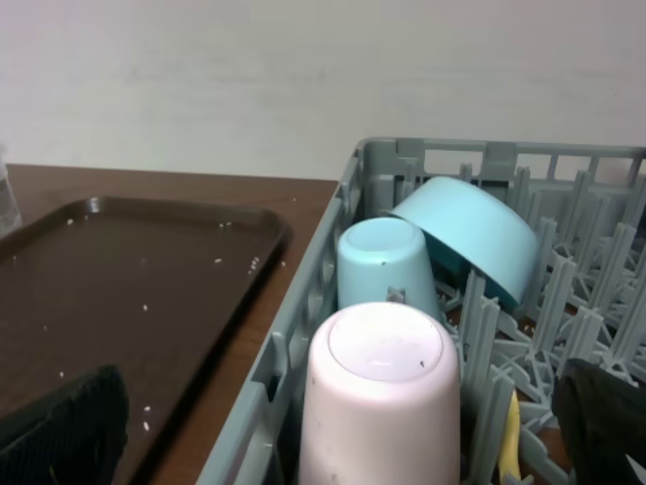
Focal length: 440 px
camera to the spot at pixel column 607, row 294 distance pls
[A] 33 cm
[B] 23 cm
[C] 70 cm
[D] 48 cm
[A] 33 cm
Give me the depth of the spot at pixel column 125, row 139.
[A] 110 cm
[B] 67 cm
[B] 67 cm
What's the as-the-crow-flies distance from the spot at pixel column 442, row 443 to the spot at pixel column 125, row 139?
[A] 109 cm
[B] 66 cm
[B] 66 cm
For the spot at pixel column 358, row 90 and the spot at pixel column 106, row 407, which is farther from the camera?
[A] the spot at pixel column 106, row 407
[B] the spot at pixel column 358, row 90
[B] the spot at pixel column 358, row 90
Please report the distance between the lens and the spot at pixel column 4, row 236.
[A] 87 cm
[B] 154 cm
[C] 271 cm
[D] 50 cm
[D] 50 cm
Which would the camera see as farther away: the spot at pixel column 244, row 70 or the spot at pixel column 442, row 443?
[A] the spot at pixel column 442, row 443
[B] the spot at pixel column 244, row 70
[B] the spot at pixel column 244, row 70
